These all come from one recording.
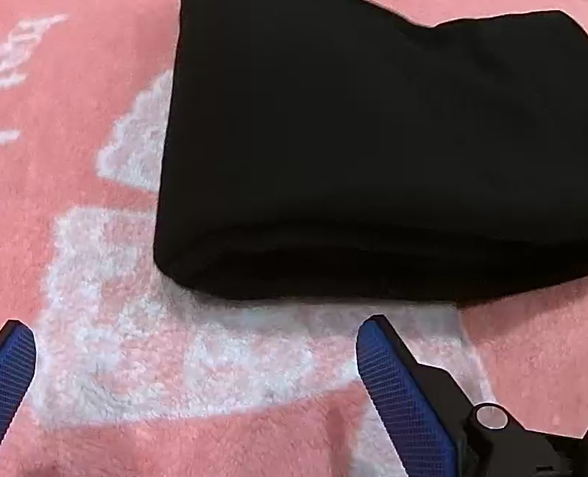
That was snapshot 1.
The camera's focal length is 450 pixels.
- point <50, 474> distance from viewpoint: 11.8 cm.
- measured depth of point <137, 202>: 18.5 cm.
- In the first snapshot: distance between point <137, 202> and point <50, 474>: 11.6 cm.
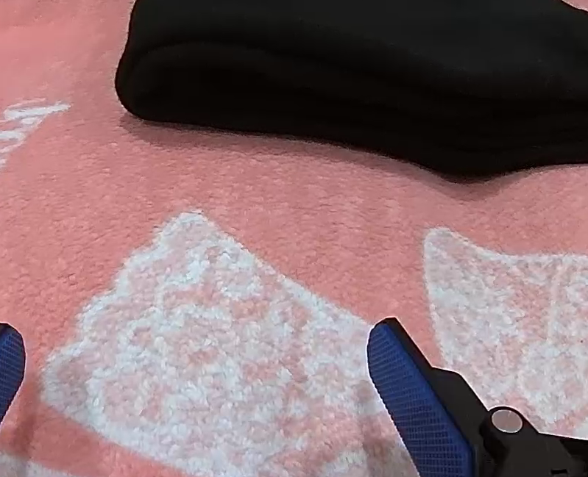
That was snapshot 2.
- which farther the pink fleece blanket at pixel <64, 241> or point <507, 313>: Point <507, 313>.
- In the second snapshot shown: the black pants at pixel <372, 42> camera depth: 17.7 cm.
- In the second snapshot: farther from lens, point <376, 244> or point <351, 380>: Point <376, 244>.
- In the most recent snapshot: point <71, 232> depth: 15.0 cm.
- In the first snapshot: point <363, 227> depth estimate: 14.3 cm.
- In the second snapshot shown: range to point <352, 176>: 20.1 cm.
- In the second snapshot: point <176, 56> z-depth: 16.6 cm.
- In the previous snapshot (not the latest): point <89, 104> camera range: 21.1 cm.
